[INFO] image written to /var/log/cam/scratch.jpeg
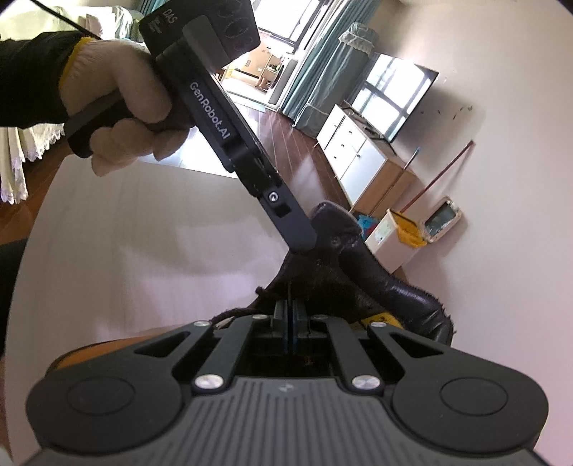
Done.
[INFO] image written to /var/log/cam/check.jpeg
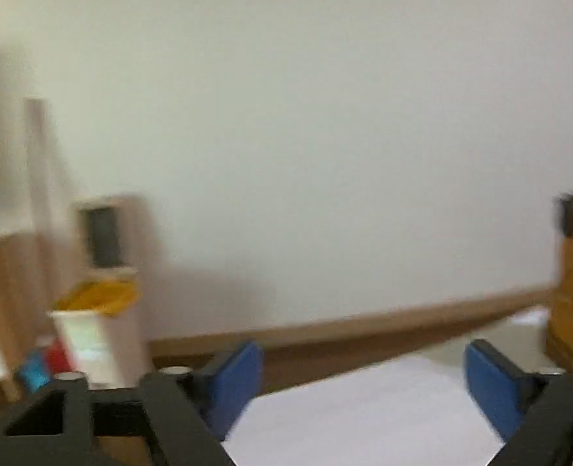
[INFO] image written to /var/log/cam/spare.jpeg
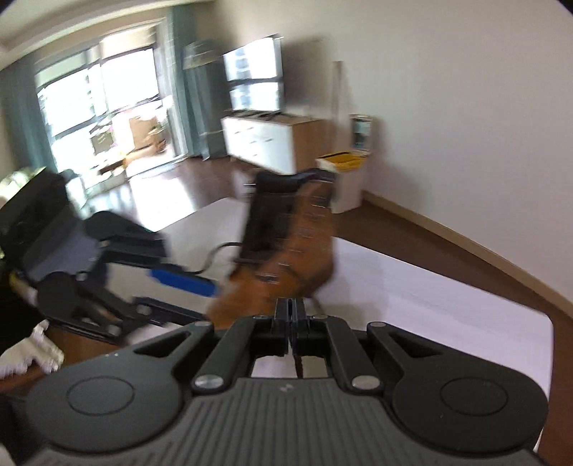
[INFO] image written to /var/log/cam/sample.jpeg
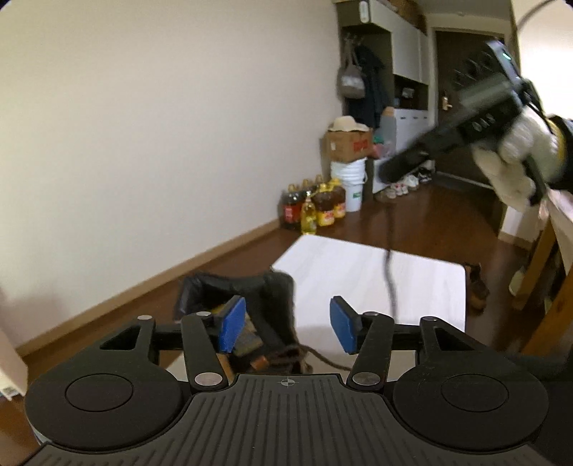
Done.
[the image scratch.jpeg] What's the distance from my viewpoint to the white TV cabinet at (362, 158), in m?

roughly 1.96 meters

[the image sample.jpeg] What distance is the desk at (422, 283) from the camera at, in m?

roughly 0.51 meters

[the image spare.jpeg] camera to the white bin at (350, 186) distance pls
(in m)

roughly 1.79 meters

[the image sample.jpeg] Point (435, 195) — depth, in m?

roughly 2.72 meters

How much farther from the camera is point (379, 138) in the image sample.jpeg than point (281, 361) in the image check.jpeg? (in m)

0.73 meters

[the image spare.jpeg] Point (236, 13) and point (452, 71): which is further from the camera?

point (236, 13)

